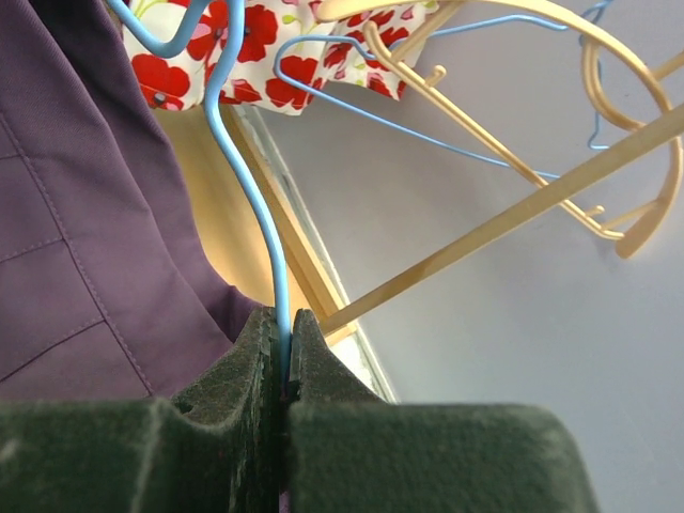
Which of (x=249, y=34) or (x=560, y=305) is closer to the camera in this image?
(x=249, y=34)

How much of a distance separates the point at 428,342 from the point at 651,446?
0.289 metres

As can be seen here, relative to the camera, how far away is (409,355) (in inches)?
29.04

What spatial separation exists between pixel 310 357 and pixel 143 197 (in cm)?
15.9

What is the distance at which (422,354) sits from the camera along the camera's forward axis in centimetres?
72.2

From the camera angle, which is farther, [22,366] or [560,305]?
[560,305]

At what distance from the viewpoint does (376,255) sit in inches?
29.57

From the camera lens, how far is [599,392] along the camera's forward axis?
0.574 metres

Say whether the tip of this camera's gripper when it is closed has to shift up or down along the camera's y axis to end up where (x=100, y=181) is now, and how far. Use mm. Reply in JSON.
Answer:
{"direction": "up", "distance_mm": 53}

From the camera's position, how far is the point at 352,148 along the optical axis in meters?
0.751

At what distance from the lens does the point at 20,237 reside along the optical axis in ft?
0.575

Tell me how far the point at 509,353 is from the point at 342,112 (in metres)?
0.439

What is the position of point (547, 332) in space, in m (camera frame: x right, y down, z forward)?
(0.258, 0.096, 0.602)

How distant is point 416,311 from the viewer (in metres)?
0.719

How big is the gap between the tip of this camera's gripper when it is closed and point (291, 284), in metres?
0.555

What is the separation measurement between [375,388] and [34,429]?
0.736 m

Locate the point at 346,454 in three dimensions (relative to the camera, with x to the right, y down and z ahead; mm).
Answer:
(0, 13, 31)

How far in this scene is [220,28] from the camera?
14.52 inches

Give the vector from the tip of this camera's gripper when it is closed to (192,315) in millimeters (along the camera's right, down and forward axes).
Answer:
(-52, 7, 60)

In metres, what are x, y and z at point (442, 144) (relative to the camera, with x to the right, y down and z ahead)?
(0.136, -0.152, 0.643)

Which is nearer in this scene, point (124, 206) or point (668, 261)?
point (124, 206)

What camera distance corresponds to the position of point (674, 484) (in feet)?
1.769

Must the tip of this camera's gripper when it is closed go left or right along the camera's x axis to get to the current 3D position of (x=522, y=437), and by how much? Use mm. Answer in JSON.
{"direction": "right", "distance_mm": 29}

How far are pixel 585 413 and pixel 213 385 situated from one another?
0.620 meters

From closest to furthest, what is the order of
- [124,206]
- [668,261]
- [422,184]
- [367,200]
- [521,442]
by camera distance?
1. [521,442]
2. [124,206]
3. [668,261]
4. [422,184]
5. [367,200]

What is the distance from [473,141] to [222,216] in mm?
363

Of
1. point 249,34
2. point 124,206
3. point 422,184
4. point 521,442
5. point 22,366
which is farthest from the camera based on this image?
point 422,184
